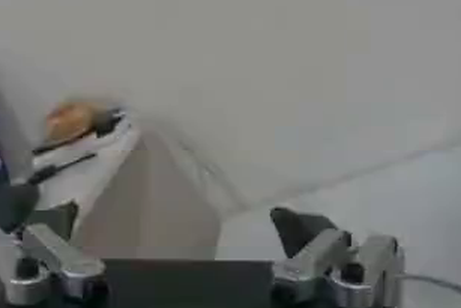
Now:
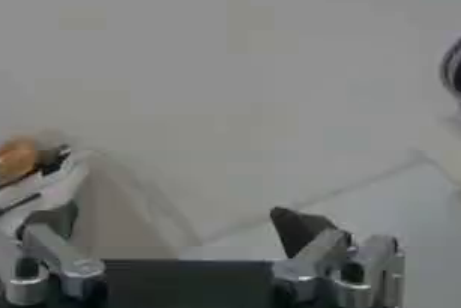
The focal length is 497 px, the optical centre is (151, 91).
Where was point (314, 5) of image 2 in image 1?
out of view
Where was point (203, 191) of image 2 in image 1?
[253, 157]
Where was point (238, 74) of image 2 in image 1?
[293, 41]
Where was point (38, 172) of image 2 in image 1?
[92, 133]
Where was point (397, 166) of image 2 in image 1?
[455, 138]
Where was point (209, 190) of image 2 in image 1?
[259, 156]
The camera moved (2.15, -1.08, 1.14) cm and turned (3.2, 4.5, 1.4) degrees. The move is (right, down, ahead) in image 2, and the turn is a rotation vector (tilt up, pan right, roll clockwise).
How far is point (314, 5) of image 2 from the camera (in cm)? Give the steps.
In image 1: out of view, so can't triangulate
Estimated depth ~ 67.3 cm
